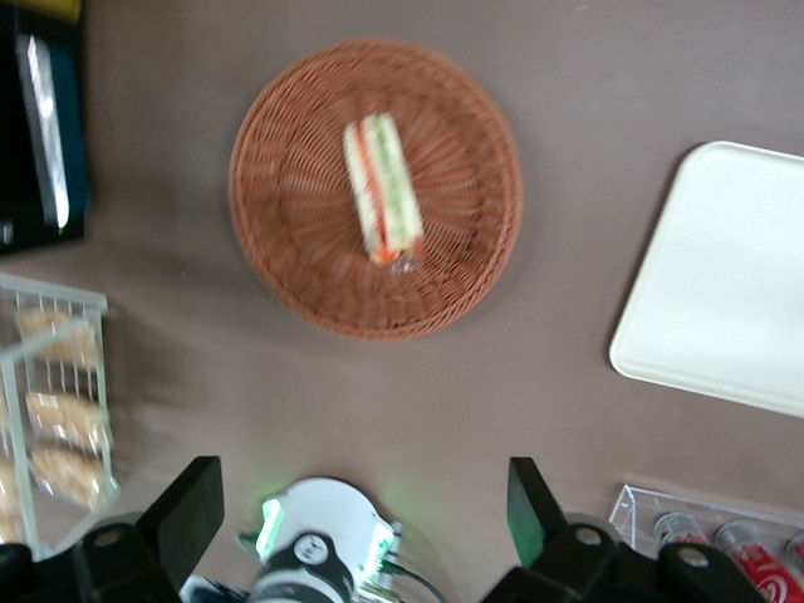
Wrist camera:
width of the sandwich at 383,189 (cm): 5.3
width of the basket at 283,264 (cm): 29.1
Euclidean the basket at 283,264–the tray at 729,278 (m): 0.481
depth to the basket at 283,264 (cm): 53.7
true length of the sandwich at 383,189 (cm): 16.6
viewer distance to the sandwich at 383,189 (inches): 17.1
